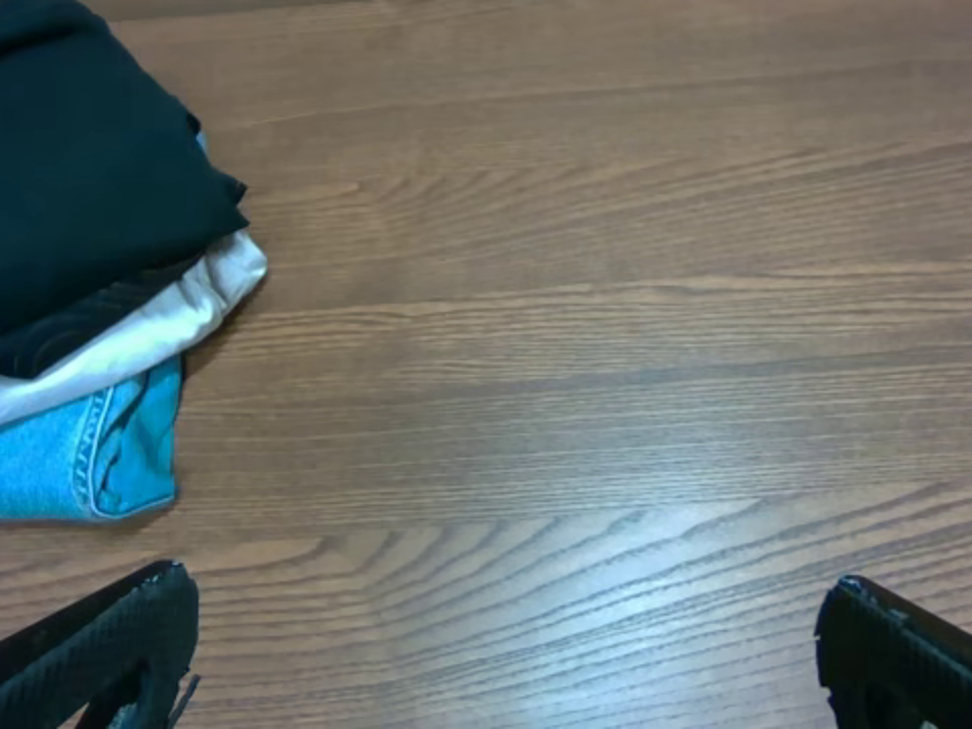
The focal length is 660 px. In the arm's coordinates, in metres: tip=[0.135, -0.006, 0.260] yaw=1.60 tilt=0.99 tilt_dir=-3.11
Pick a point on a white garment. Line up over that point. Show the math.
White garment: at (104, 355)
Where the gripper would land: (513, 711)
Error right in the picture ≈ -0.242 m
Error up in the picture ≈ 0.181 m
Picture right, in the arm's axes = (cos(yaw), sin(yaw)) = (cos(1.60), sin(1.60)) = (-0.029, 1.000)
Picture up, in the arm's axes = (-sin(yaw), cos(yaw)) = (-1.000, -0.029)
Move = error right × picture right + error up × picture up = -0.242 × (-0.029, 1.000) + 0.181 × (-1.000, -0.029) = (-0.174, -0.247) m
Goal = tip + move = (0.135, -0.006) + (-0.174, -0.247) = (-0.039, -0.253) m
Distance to move = √((-0.174)² + (-0.247)²) = 0.302 m
Lined up to begin with (within 0.02 m)? 0.302 ≥ 0.02, so no
